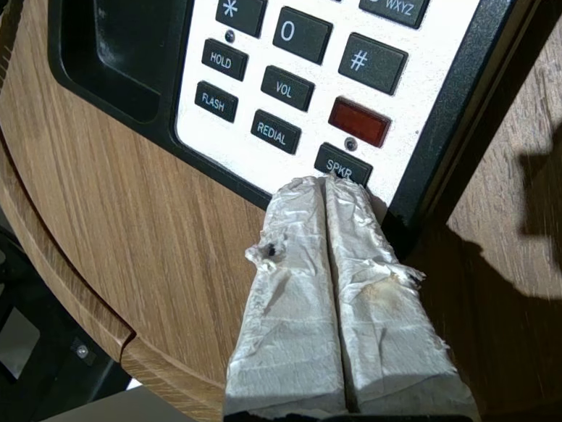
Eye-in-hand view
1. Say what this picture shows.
It shows a gripper with tape-wrapped fingers reaching toward the keypad of a phone on a wooden-looking surface.
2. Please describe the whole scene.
A black and silver desk phone sits on a round-edged, wood-grain surface. Two gripper fingers covered in torn, whitish tape reach up from the bottom, with their tips by one of the phone's lower keys. Strong light casts dark shadows on the right.
3. hey which is further back, the point at 337,267 or the point at 225,244
The point at 225,244.
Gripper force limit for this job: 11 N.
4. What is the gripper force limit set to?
11 N
5. Q: distance between the point at 137,219 and the red button @ 359,122 (millimeters)?
134 millimetres.
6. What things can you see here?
A desk phone with a keypad, a wood-grain surface, and two gripper fingers wrapped in worn white tape.
